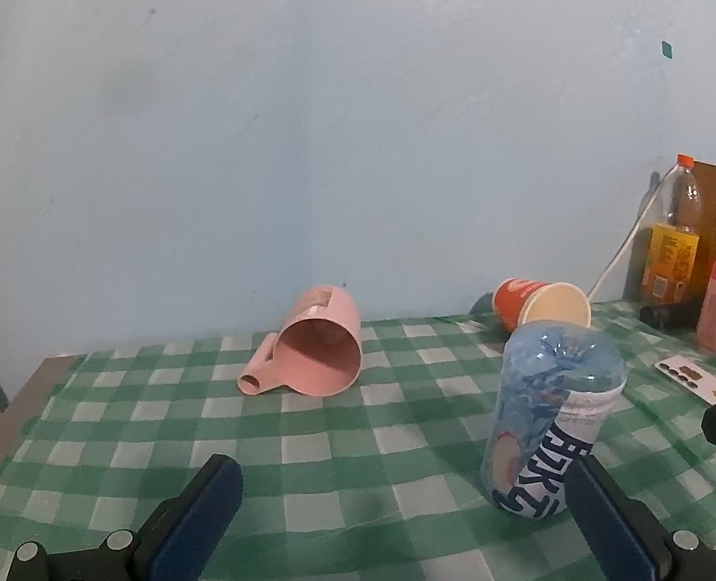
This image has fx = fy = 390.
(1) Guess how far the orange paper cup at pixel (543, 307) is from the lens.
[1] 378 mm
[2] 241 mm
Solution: [1]
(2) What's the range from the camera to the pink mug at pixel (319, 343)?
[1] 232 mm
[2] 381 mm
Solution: [2]
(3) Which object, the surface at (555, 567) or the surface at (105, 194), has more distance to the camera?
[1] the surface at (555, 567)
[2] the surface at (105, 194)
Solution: [2]
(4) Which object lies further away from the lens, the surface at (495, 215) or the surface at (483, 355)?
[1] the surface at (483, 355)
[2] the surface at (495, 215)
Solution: [2]
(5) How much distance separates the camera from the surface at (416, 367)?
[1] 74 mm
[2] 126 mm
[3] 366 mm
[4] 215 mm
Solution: [3]
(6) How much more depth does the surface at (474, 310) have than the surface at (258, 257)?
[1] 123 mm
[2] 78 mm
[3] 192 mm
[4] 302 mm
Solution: [2]
